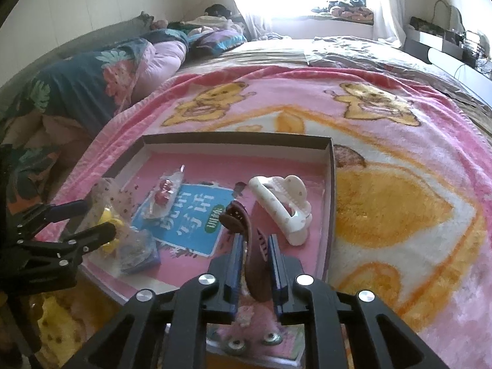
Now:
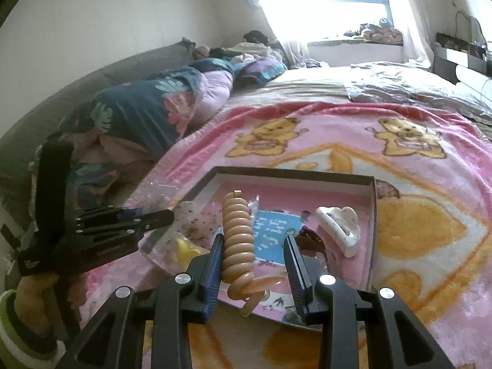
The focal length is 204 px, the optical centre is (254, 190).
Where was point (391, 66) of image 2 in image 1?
[358, 41]
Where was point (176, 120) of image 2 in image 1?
[114, 92]
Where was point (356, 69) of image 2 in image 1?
[320, 41]
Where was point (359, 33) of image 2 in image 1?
[328, 10]
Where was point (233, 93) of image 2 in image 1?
[185, 64]
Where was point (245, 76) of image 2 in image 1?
[199, 47]
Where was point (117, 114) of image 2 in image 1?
[54, 90]
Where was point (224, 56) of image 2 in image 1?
[182, 29]
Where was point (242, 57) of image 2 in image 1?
[201, 29]
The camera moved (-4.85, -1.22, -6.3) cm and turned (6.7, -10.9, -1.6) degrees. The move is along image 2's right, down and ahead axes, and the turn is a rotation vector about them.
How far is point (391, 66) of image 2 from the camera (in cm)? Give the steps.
In image 1: (358, 41)
Lens distortion: too large to triangulate
Estimated depth ~ 103.5 cm
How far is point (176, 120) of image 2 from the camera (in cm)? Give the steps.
In image 1: (114, 92)
Lens distortion: too large to triangulate
Estimated depth ~ 57.3 cm
